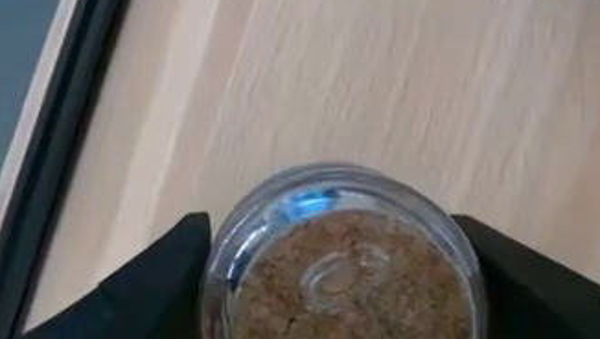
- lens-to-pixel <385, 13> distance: 16.7 cm
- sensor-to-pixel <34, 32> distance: 121.4 cm
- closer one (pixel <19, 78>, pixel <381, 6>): Pixel <381, 6>
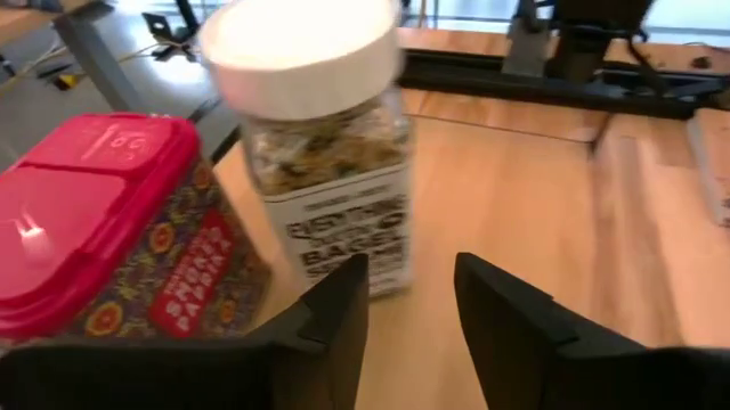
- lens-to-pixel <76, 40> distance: 113.4 cm
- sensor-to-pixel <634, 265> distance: 31.6 cm
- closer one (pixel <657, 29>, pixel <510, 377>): Pixel <510, 377>
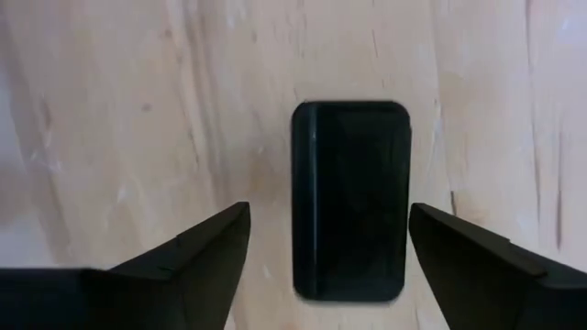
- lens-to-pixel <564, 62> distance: 15.2 cm
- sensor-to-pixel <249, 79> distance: 16.2 cm
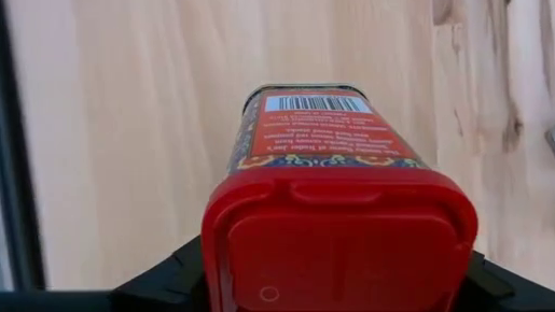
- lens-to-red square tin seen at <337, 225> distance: 5.5 cm
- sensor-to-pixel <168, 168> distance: 32.2 cm
